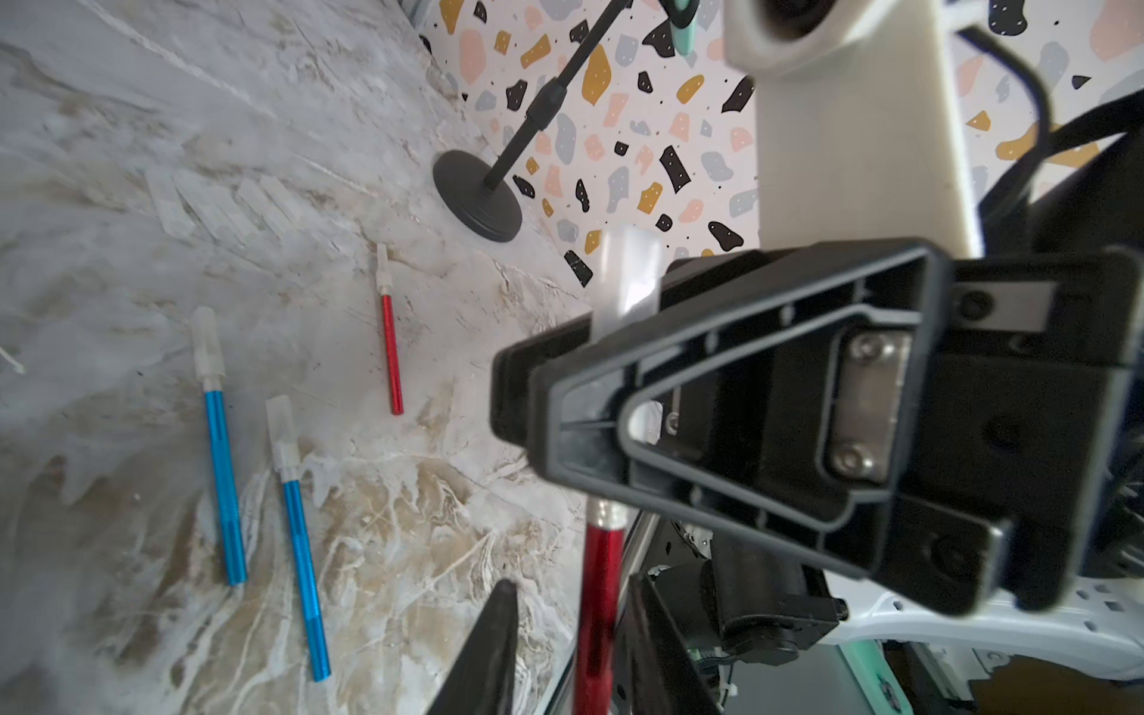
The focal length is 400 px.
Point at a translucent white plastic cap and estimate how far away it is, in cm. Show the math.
Position in the image: (280, 415)
Edge pixels: (277, 396), (290, 480)
Size in the image = sqrt((290 - 277)^2 + (480 - 396)^2) = 85 px
Real size: about 4.7 cm
Depth = focal length * real size / size in the image = 400 * 4.7 / 85 = 22.1 cm
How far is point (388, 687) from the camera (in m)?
0.22
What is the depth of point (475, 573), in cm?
27.8
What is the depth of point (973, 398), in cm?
8.1
